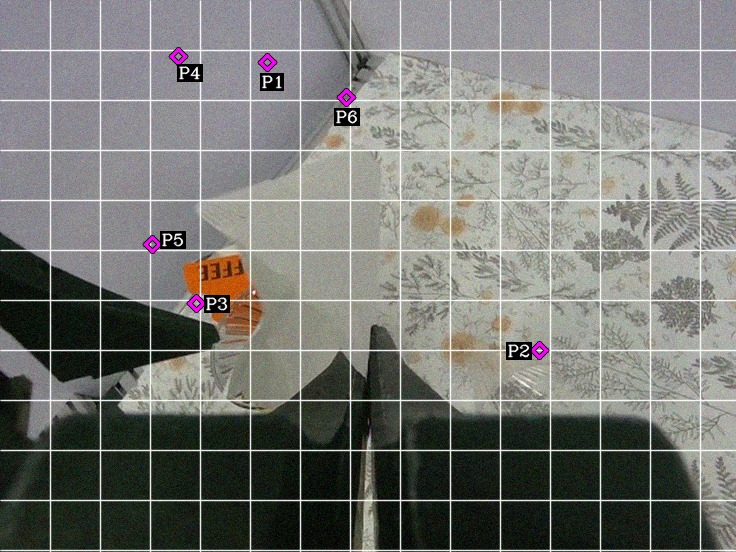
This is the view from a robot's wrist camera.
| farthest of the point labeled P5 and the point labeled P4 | point labeled P5 |
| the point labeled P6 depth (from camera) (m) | 0.773 |
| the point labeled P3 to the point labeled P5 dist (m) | 0.110 |
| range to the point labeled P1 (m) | 0.683 |
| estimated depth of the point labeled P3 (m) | 0.682 |
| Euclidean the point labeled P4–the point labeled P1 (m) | 0.141 |
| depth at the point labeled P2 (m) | 0.478 |
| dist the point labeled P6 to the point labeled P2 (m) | 0.538 |
